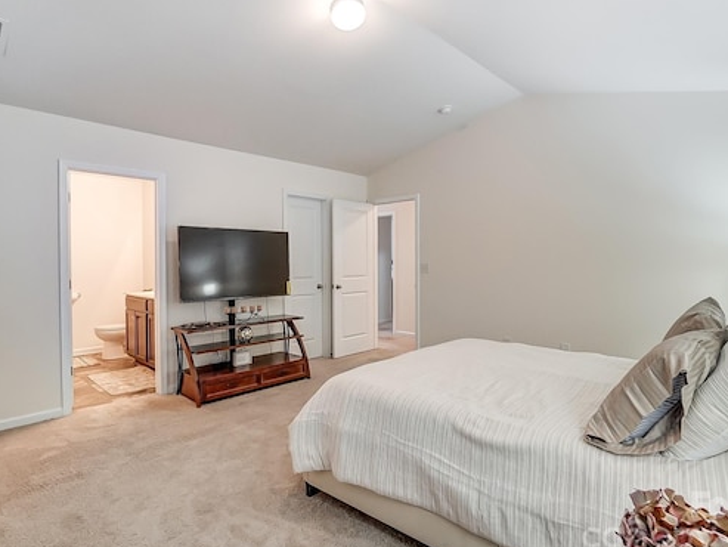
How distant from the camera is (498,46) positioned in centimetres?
310

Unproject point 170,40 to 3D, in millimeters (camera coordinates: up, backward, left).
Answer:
(1509, -2778, 1253)

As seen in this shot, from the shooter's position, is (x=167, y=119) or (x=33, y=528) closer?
(x=33, y=528)

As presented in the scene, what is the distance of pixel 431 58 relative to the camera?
11.2 ft

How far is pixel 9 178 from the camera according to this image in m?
3.15

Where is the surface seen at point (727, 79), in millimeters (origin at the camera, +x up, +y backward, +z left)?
(1347, -2915, -2520)

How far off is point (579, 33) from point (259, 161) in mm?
3200

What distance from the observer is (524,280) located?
14.3ft

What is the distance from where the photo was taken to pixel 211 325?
4.00 m

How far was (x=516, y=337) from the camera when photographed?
4412 mm

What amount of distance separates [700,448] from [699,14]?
81.8 inches

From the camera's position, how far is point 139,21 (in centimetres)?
259

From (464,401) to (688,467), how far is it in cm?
76

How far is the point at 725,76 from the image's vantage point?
2.85 meters

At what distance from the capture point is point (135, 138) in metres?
3.73

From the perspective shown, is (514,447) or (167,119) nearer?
(514,447)

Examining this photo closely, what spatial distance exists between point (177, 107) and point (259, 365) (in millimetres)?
2388

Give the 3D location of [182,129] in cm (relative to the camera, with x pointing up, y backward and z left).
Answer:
(128, -383, 162)

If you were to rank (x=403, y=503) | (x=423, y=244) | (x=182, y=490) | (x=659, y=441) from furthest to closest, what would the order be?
(x=423, y=244) → (x=182, y=490) → (x=403, y=503) → (x=659, y=441)

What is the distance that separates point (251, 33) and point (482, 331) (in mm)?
3516

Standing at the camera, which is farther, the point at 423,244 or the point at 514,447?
the point at 423,244

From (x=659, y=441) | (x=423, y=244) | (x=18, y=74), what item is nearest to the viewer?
(x=659, y=441)

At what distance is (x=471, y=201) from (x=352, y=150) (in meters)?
1.47
